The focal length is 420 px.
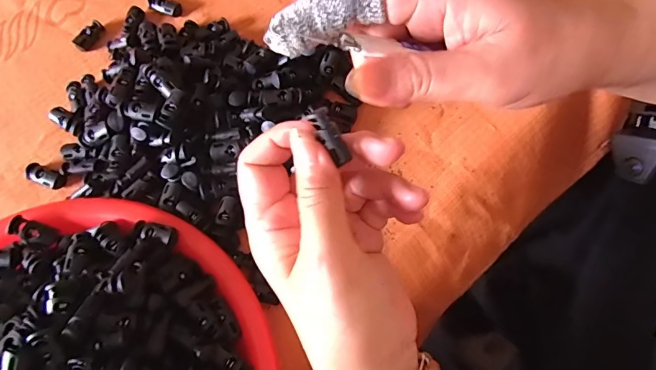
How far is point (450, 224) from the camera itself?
0.942ft

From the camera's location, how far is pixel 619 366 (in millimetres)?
299

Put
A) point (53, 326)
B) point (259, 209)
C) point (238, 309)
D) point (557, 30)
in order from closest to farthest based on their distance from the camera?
point (557, 30)
point (259, 209)
point (53, 326)
point (238, 309)

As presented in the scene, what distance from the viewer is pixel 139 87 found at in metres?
0.303

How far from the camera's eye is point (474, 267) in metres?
0.300

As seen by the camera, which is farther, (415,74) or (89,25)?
(89,25)

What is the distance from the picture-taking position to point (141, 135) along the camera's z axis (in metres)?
0.292

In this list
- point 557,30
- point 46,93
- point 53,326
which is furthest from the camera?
point 46,93

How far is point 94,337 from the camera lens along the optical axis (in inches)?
8.80

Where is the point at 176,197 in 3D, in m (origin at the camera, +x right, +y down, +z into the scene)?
(-0.103, 0.008, 0.287)

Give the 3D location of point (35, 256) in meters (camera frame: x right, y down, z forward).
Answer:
(-0.183, 0.045, 0.269)

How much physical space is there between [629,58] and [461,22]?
7.5 cm

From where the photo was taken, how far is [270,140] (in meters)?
0.199

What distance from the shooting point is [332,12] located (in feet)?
0.572

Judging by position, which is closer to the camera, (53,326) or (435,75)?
(435,75)

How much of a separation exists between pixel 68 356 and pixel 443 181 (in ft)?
0.799

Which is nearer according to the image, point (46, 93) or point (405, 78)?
point (405, 78)

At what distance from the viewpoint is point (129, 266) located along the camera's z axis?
0.247m

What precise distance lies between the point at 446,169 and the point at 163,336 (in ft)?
0.690

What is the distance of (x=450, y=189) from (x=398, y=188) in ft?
0.375

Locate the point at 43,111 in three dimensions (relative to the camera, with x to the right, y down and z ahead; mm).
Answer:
(-224, -58, 340)

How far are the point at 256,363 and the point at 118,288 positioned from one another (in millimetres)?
89

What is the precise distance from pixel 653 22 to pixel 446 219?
0.157m
